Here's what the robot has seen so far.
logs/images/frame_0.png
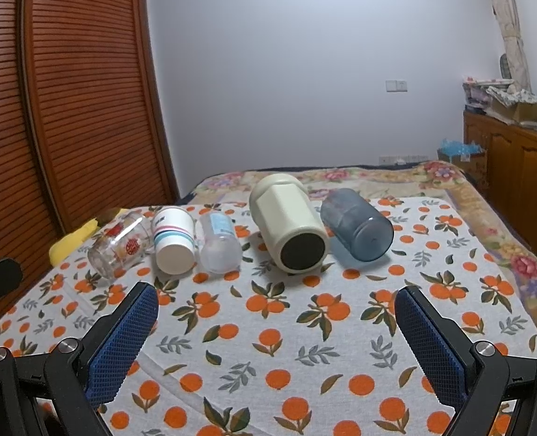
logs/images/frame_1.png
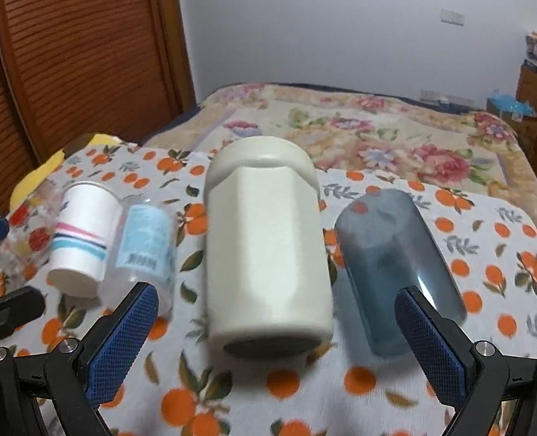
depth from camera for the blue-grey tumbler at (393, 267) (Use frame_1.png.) ~0.16 m
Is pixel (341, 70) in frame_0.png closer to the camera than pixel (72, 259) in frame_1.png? no
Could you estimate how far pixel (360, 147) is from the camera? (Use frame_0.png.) ~2.18 m
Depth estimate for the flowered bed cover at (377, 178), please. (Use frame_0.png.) ~1.34 m
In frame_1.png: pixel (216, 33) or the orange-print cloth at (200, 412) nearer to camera the orange-print cloth at (200, 412)
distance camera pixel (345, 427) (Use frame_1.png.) ~0.13 m
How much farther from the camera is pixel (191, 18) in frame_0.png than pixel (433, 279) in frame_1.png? 1.78 m
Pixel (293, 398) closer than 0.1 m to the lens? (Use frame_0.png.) no
